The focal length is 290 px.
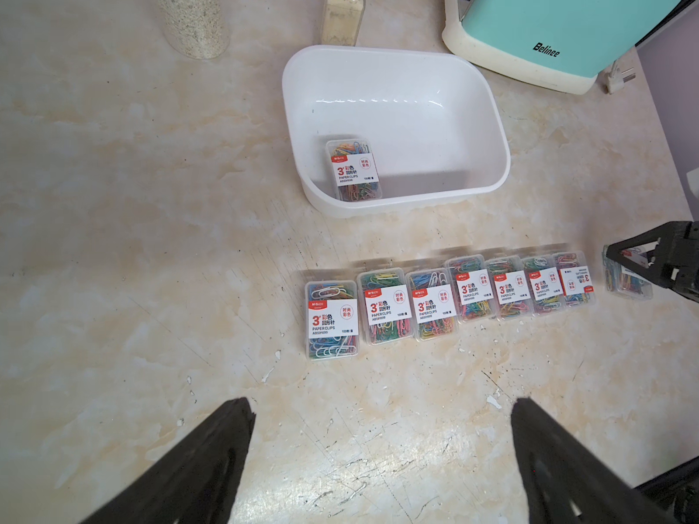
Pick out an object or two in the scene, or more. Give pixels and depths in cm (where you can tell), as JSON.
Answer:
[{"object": "beige marbled desk", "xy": [134, 227], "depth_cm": 28.3}, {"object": "white rounded plastic storage box", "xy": [406, 201]}, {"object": "ninth case", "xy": [354, 170], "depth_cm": 31.0}]

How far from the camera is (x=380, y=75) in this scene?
1.100 feet

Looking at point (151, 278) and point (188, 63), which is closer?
point (151, 278)

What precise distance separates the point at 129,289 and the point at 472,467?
370 millimetres

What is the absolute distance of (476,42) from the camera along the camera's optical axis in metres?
0.387

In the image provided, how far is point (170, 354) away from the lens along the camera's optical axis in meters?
0.271

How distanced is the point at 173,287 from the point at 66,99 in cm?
19.3

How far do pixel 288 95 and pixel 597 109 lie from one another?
1.709 ft

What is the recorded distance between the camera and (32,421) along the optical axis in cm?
24.5

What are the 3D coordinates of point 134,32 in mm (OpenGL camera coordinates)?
(-220, 223, -316)

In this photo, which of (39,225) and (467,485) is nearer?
(39,225)

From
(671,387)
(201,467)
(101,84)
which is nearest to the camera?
(201,467)

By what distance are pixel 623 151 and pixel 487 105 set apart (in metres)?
0.318

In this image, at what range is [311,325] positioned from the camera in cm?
27.4

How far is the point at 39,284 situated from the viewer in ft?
0.857

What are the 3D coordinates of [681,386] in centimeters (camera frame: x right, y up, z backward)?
(47.7, -16.8, -38.5)

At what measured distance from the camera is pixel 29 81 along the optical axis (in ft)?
0.941

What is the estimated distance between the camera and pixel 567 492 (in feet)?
0.213
